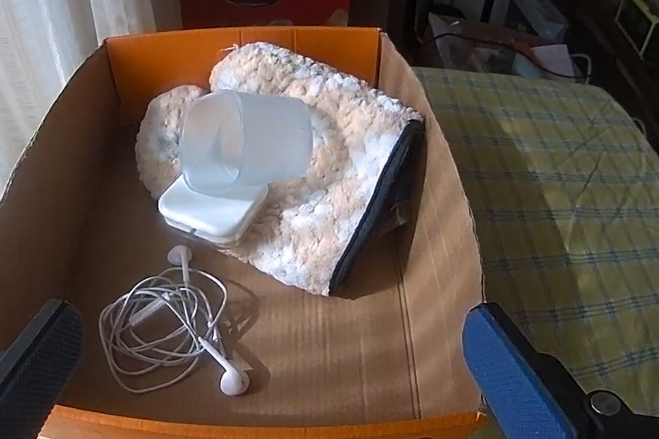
Please work out how wide the frosted plastic cup is. In millimetres, please.
Answer: 57 millimeters
The orange cardboard box @ 358,377 is how far from the yellow checked cloth @ 596,254, in millimetres?
Answer: 226 millimeters
what is distance of the orange cardboard box to the camera
In millimetres, please.
Answer: 244 millimeters
